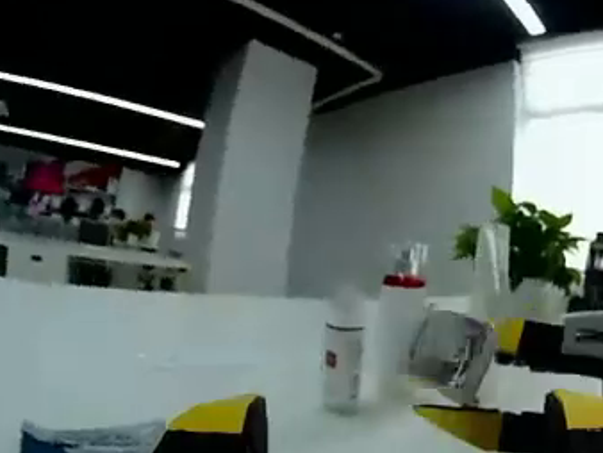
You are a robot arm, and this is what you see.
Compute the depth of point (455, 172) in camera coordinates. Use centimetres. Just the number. 255.4
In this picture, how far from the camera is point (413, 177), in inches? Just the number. 112.7
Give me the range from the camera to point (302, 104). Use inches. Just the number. 123.2
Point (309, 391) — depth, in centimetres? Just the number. 36.4
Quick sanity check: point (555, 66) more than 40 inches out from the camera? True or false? True
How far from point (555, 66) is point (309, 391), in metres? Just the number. 2.690
